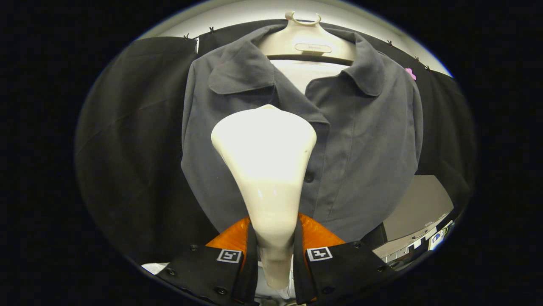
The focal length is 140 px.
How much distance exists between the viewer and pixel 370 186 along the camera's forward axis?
0.190 meters

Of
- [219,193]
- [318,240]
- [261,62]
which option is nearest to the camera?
[318,240]

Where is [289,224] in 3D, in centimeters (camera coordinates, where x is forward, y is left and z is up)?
(10.5, -1.2, -6.3)

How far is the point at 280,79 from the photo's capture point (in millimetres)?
137

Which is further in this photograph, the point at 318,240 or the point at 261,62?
the point at 261,62

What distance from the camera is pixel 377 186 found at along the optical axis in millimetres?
189

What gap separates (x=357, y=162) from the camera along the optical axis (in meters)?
0.181

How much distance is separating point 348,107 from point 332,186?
0.131 meters

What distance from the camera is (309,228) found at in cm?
10.4

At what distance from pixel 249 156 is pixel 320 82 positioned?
138 mm

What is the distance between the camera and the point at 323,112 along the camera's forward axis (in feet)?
0.521

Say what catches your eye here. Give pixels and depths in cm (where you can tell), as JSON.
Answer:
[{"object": "grey shirt", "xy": [360, 148], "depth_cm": 17.5}, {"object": "hanger", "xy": [307, 42]}, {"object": "garment steamer", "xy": [265, 169], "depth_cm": 10.9}]

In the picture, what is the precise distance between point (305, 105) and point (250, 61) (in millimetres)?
92

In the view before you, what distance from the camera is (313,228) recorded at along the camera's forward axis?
103 millimetres

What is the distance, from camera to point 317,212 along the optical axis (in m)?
0.212

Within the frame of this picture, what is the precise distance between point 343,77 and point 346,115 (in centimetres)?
5.9

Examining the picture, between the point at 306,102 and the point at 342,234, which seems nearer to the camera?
the point at 306,102

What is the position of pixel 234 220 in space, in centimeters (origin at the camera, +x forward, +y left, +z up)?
(22.4, 7.6, -12.9)
